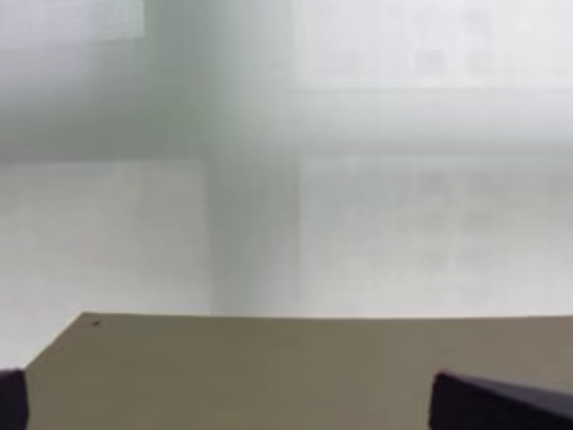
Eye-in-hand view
[request] Range to point <518, 266>, in centimeters? A rough figure will do. Format: JSON
[reply] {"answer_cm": 62}
[request] I need to know if point <451, 353> is closer than 80 cm to the camera. Format: JSON
[reply] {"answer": true}
[request] Ranking point <242, 209> and point <179, 343> by distance from the camera, which comes out farther? Format: JSON
[reply] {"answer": "point <242, 209>"}
[request] What distance separates point <250, 278> from the camera, in centimeters? A rough figure will do. Format: JSON
[reply] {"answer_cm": 64}
[request] How far does the camera sit from point <248, 373>, in centimeters? A rough figure will do. Format: JSON
[reply] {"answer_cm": 47}
[request] Give me the depth of point <306, 50>. (Unit: centimeters) A rough figure will do. Format: JSON
[reply] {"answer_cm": 59}
